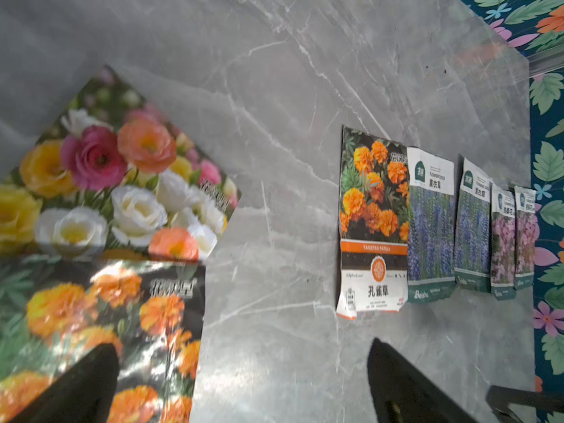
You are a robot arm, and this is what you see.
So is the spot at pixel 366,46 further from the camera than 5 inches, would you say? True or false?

true

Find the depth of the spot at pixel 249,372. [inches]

8.0

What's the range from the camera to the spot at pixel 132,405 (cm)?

14.7

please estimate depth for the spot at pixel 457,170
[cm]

41.2

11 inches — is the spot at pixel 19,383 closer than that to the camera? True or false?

true

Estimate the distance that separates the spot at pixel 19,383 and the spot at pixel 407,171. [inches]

14.8

